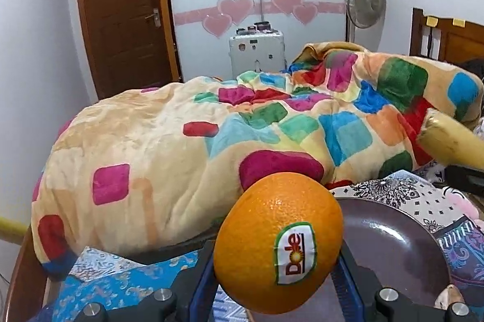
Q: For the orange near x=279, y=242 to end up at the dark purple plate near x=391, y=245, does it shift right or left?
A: right
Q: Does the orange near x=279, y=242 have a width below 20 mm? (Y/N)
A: N
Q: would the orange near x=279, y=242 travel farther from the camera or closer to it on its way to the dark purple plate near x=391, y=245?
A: farther
